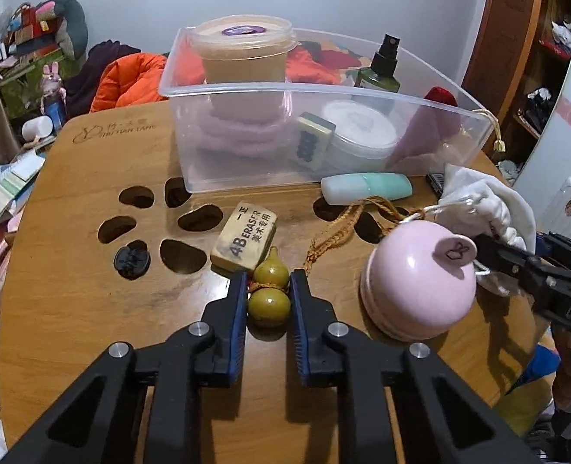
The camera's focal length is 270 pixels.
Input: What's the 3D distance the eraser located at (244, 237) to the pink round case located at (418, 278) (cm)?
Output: The estimated distance from the pink round case located at (418, 278) to the eraser located at (244, 237) is 8.6 centimetres.
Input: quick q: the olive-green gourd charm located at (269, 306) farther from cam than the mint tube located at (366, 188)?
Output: No
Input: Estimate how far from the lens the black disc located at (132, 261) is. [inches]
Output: The depth of the black disc located at (132, 261) is 4.9 inches.
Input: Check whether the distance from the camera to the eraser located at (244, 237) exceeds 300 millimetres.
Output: No
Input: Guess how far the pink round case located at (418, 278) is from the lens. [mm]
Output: From the lens, the pink round case located at (418, 278) is about 105 millimetres away.
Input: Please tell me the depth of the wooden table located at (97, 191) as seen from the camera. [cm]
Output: The wooden table located at (97, 191) lies at roughly 14.8 centimetres from the camera.
